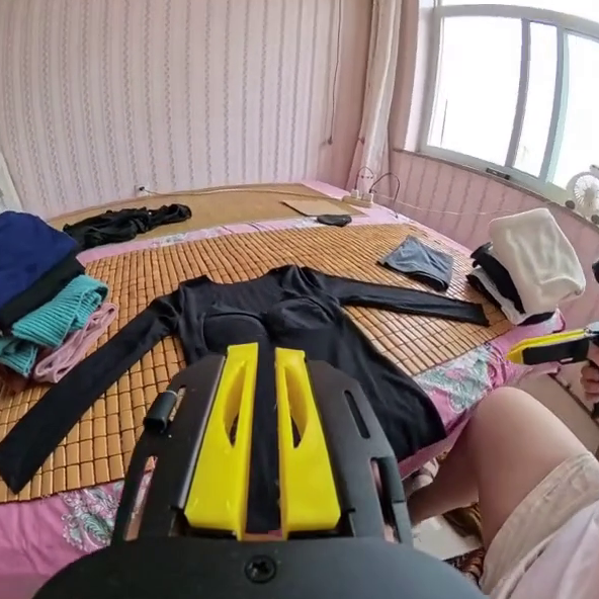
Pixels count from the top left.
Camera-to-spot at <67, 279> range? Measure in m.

0.51 m.

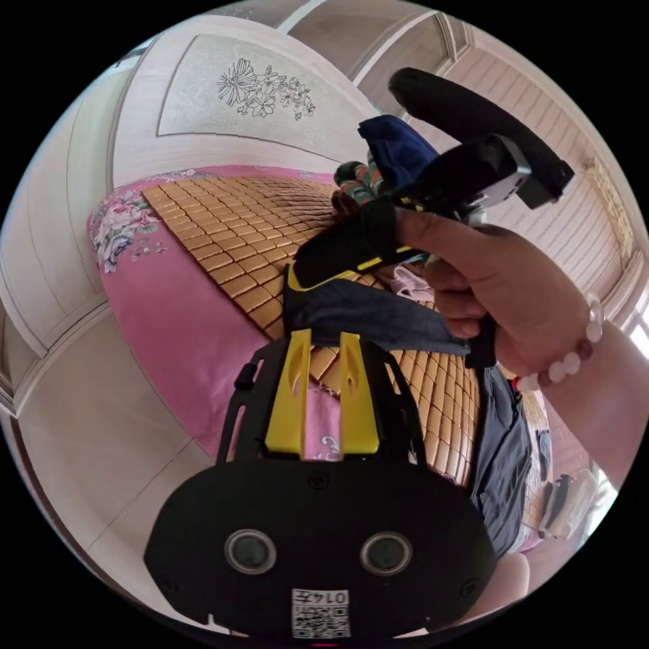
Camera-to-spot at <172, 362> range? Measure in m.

0.17 m.

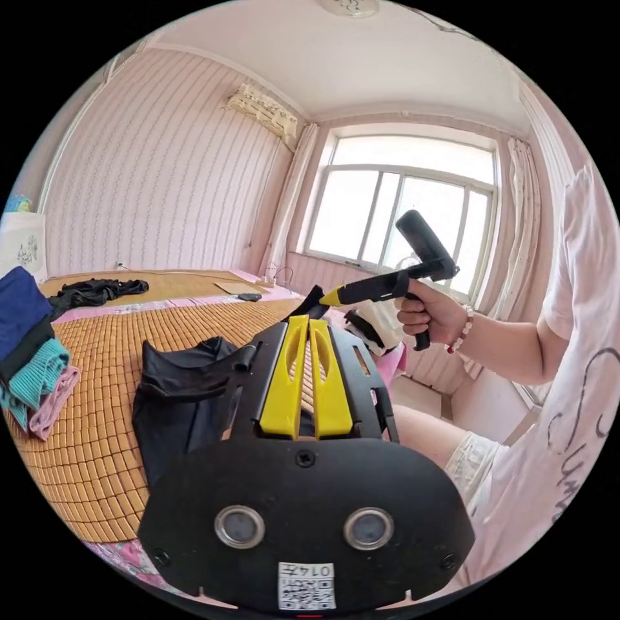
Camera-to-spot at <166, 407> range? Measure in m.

0.31 m.

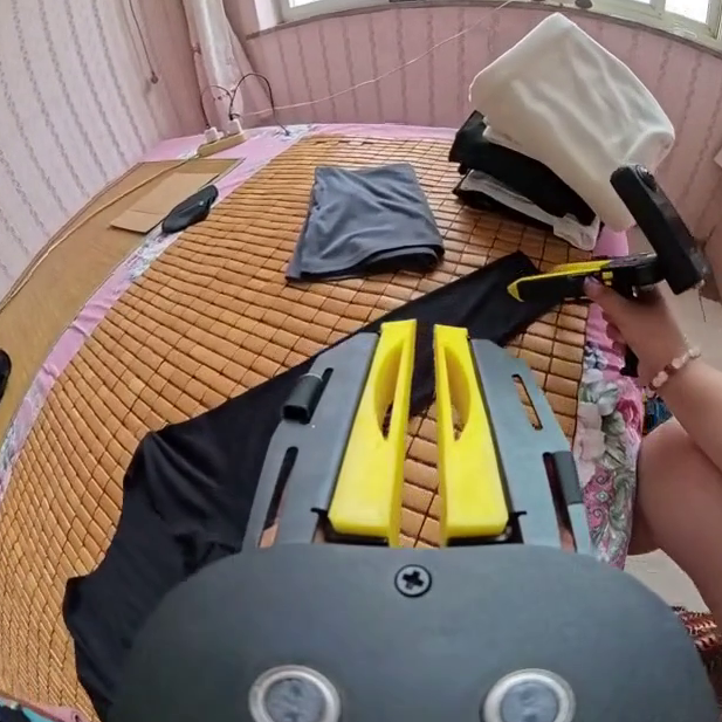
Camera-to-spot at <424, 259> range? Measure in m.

0.53 m.

